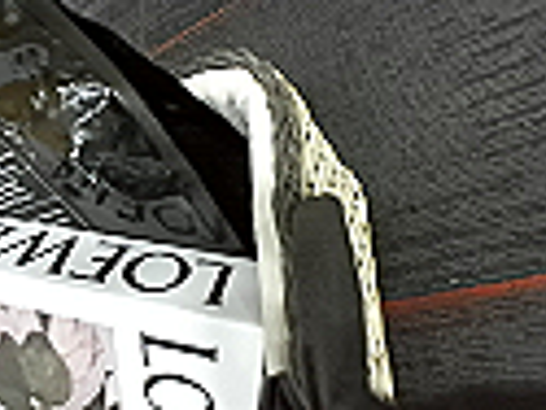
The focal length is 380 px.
Question: Can you tell how far pixel (535, 89) is from the camera? Tell me briefly.
Answer: 26.7cm.

Question: Which is further off, pixel (526, 28) or pixel (229, 19)? Answer in a sentence.
Answer: The more distant is pixel (229, 19).

Question: What's the camera depth reading for pixel (495, 333)? Tell me briefly.
Answer: About 25.2cm from the camera.

Question: Distance of pixel (438, 242) from the lens? Answer in a sentence.
Answer: Pixel (438, 242) sits about 27.5cm away.

Question: How far is pixel (526, 28) located from pixel (438, 242)? Tell me briefly.
Answer: Somewhere around 15.9cm.

Question: Tell me if pixel (504, 281) is beyond 12cm from the camera.
Answer: yep

Question: Report the depth value at pixel (530, 58). Tell me briefly.
Answer: 27.1cm or so.

